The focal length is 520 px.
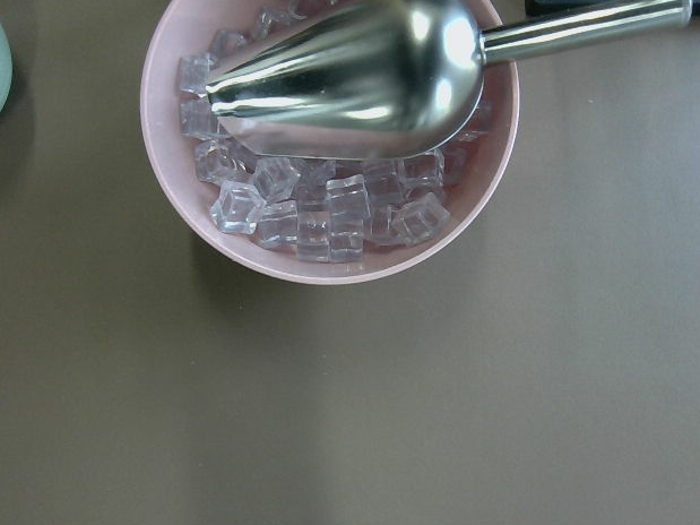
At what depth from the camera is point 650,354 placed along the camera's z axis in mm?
353

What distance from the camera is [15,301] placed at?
365 millimetres

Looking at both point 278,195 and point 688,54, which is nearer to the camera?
point 278,195

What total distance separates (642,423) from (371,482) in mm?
187

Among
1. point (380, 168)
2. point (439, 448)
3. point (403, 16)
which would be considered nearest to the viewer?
point (403, 16)

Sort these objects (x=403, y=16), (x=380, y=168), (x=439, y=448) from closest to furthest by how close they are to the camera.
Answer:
(x=403, y=16)
(x=380, y=168)
(x=439, y=448)

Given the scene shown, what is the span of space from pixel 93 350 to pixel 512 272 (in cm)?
29.4

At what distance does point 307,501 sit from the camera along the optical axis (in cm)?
35.0

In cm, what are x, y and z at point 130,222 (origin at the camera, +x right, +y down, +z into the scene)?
(-15.4, -2.8, 36.7)

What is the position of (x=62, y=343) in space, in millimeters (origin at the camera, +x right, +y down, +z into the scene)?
(-198, 56, 362)

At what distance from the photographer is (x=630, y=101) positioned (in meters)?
0.37

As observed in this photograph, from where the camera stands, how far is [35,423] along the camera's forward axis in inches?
14.07

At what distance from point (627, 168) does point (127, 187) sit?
0.35m

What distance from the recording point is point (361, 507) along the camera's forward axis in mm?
349

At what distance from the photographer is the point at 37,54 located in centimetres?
37.9

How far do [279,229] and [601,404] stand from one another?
24.4 cm

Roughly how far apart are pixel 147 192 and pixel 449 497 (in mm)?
294

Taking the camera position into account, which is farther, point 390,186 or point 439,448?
point 439,448

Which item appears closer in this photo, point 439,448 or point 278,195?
point 278,195

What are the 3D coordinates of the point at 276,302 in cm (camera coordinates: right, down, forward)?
(-5.1, 2.8, 36.1)

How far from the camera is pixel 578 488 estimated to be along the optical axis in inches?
13.65

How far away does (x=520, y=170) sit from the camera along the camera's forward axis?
36.5 centimetres

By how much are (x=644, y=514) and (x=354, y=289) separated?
9.61 inches
